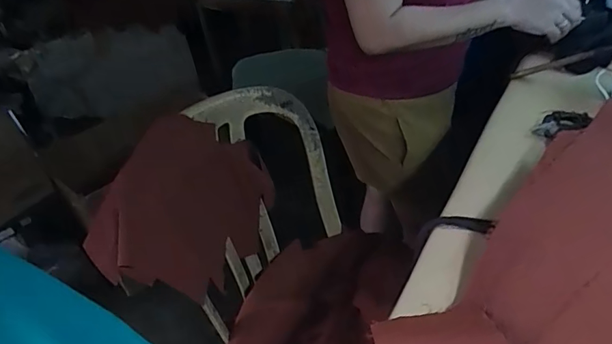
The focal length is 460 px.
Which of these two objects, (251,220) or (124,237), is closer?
(124,237)

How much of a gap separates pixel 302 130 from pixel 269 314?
35.5cm

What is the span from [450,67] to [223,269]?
0.567m

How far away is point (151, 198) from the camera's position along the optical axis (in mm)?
754

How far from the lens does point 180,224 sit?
785 mm

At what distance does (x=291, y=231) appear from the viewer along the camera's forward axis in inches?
37.83

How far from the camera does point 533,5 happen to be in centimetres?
74.4

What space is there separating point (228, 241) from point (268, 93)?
11.58 inches

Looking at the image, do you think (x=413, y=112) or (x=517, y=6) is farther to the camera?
(x=413, y=112)

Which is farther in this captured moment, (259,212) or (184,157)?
(259,212)

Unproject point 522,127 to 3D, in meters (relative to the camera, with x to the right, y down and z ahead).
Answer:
(0.314, -0.065, 0.661)

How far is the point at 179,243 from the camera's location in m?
0.800

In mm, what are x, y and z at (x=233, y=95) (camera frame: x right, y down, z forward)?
(-132, -141, 838)

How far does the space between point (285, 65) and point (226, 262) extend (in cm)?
62.1

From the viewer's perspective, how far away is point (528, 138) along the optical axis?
65.4 cm

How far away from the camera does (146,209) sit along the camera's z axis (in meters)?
0.764

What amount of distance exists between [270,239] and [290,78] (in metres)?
0.481

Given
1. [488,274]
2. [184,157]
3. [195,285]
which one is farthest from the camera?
[195,285]

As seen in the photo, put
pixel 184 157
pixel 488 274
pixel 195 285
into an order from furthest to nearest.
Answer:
pixel 195 285
pixel 184 157
pixel 488 274

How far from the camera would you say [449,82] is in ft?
2.952

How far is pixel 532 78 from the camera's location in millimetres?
777

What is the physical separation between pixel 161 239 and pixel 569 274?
0.627m

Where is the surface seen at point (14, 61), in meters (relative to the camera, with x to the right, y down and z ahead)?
(-0.875, -0.331, 1.367)
